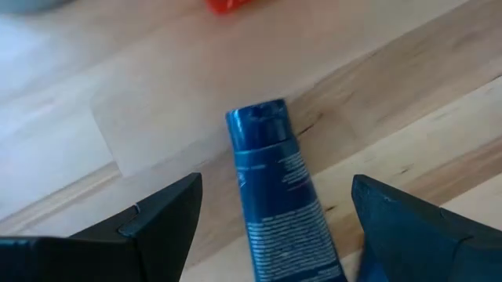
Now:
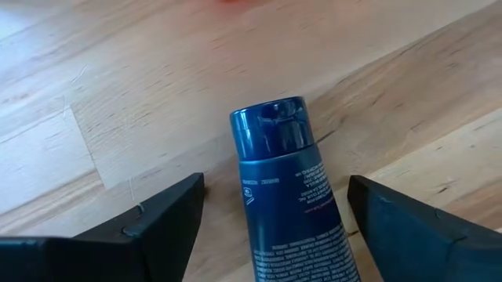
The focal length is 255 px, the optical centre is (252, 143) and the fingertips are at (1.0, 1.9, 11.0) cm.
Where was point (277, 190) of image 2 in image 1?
[264, 174]
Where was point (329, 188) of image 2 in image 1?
[306, 171]
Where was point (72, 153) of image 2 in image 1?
[94, 148]
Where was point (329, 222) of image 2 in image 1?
[306, 199]
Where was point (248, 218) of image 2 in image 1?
[242, 199]
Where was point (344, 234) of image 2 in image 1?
[320, 208]
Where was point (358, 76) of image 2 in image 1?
[334, 77]
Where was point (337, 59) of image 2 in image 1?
[315, 64]
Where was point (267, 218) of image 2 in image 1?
[257, 197]
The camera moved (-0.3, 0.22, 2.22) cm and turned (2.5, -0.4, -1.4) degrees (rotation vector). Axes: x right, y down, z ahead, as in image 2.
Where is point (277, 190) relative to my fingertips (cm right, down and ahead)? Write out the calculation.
Match in image 1: (264, 174)
Lens distortion: small
With the camera's turn undone = (264, 174) rotated by (-2.5, 0.4, 1.4) degrees = (265, 186)
Shift in x = 265 - 277 = -12 px
Pixels from centre = 265 - 252 = 13 px
Depth = (focal length * move right - pixels from centre * move ahead) / shift = (255 * (-0.3) - 13 * 2.22) / (-12) = (-76.5 - 28.86) / (-12) = -105.36 / (-12) = 8.8 cm
Right of the camera = (x - centre x) * depth / focal length = (277 - 252) * 8.8 / 255 = 0.9 cm
Down from the camera = (y - centre y) * depth / focal length = (190 - 143) * 8.8 / 255 = 1.6 cm
From the fingertips = (right, down, depth) - fingertips = (0.9, 1.6, 8.8) - (1.0, 1.9, 11.0) = (-0.1, -0.3, -2.2) cm
Between the fingers? maybe
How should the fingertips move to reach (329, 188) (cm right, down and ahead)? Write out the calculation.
Match in image 1: (306, 171)
Lens distortion: small
With the camera's turn undone = (306, 171) rotated by (-2.5, 0.4, 1.4) degrees = (307, 184)
Shift in x = 307 - 329 = -22 px
Pixels from centre = 307 - 252 = 55 px
Depth = (focal length * move right - pixels from centre * move ahead) / shift = (255 * (-0.3) - 55 * 2.22) / (-22) = (-76.5 - 122.1) / (-22) = -198.6 / (-22) = 9.0 cm
Right of the camera = (x - centre x) * depth / focal length = (329 - 252) * 9.0 / 255 = 2.7 cm
Down from the camera = (y - centre y) * depth / focal length = (188 - 143) * 9.0 / 255 = 1.6 cm
From the fingertips = (right, down, depth) - fingertips = (2.7, 1.6, 9.0) - (1.0, 1.9, 11.0) = (1.7, -0.3, -2.0) cm
Between the fingers? yes
